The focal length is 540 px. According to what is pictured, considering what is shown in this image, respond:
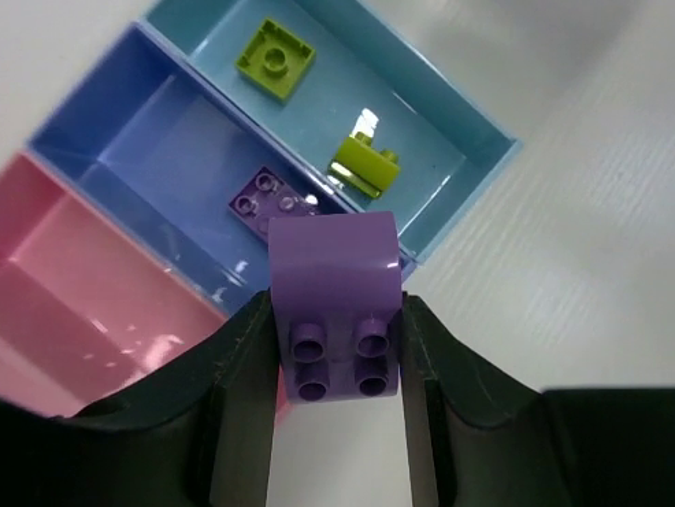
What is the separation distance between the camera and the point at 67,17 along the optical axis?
11.86 inches

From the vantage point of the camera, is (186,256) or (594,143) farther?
(594,143)

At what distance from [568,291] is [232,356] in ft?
0.903

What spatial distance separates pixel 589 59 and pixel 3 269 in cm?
35.4

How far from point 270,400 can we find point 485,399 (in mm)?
63

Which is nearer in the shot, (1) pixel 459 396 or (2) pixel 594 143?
(1) pixel 459 396

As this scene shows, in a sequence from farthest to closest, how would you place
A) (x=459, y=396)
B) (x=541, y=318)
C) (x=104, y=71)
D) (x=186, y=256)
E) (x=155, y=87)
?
1. (x=541, y=318)
2. (x=155, y=87)
3. (x=186, y=256)
4. (x=104, y=71)
5. (x=459, y=396)

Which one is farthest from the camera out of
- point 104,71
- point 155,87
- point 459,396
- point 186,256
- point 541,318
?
point 541,318

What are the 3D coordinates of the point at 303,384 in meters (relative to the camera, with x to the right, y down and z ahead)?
(-0.009, 0.034, 0.141)

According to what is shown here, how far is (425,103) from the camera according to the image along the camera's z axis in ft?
0.937

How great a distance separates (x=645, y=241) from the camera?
0.321 meters

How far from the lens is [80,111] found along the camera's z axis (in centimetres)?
25.3

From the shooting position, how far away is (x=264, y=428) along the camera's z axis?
119 mm

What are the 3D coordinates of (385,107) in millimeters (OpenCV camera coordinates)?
(28, -85, 307)

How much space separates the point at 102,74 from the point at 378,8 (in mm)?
157

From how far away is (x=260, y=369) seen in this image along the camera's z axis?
0.113 metres

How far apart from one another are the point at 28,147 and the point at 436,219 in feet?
0.620

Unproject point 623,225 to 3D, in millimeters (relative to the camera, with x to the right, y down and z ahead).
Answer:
(176, -17, 319)

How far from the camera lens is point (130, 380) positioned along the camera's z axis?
0.976 feet

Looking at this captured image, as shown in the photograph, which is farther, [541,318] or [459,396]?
[541,318]

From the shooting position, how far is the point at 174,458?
6.5 centimetres

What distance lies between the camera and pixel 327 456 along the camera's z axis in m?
0.325

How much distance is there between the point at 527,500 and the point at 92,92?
0.847 feet
